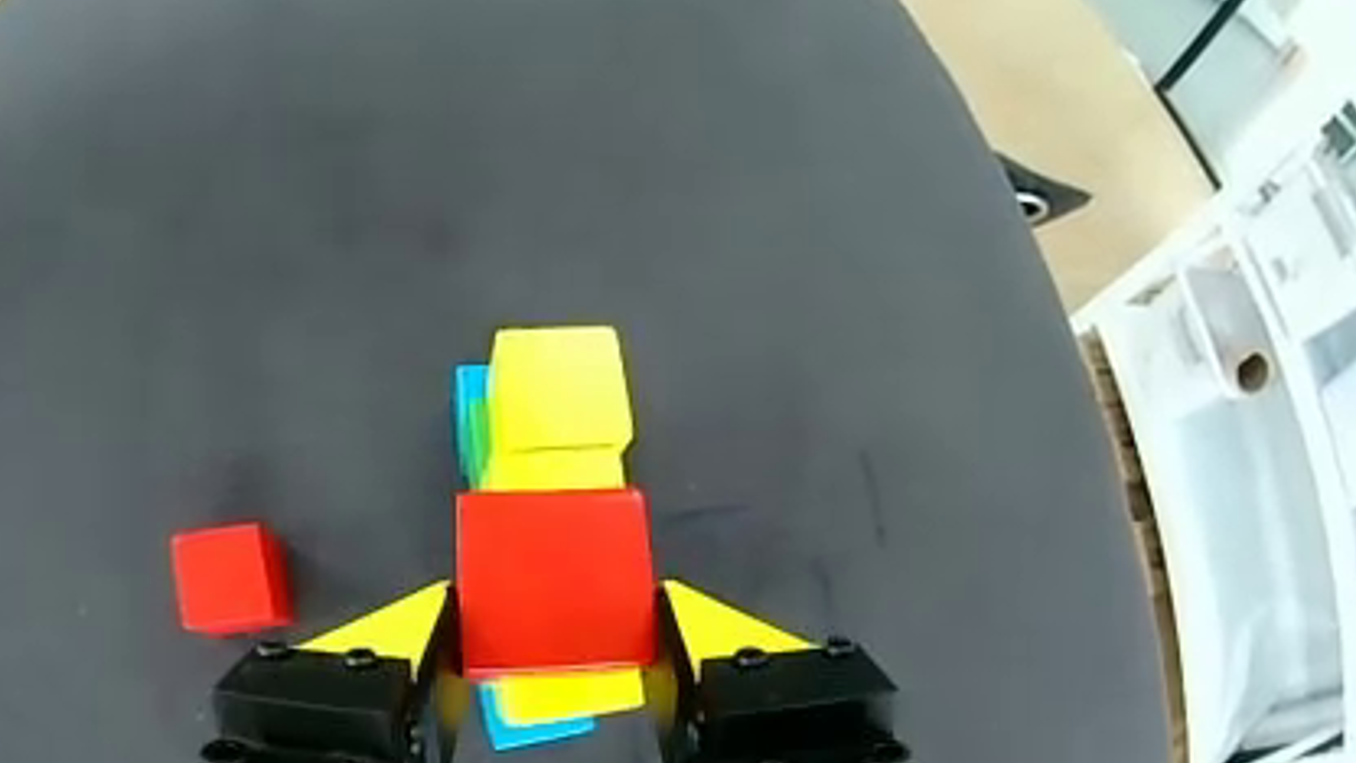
Turning the image 90 degrees clockwise, in which half would the small red cube at pixel (229, 591) land, bottom or top? Answer: top
Would a hand coming straight in from the right edge of the frame pass the small red cube at pixel (229, 591)'s horizontal position before reaching the yellow cube at pixel (555, 379)'s? Answer: no
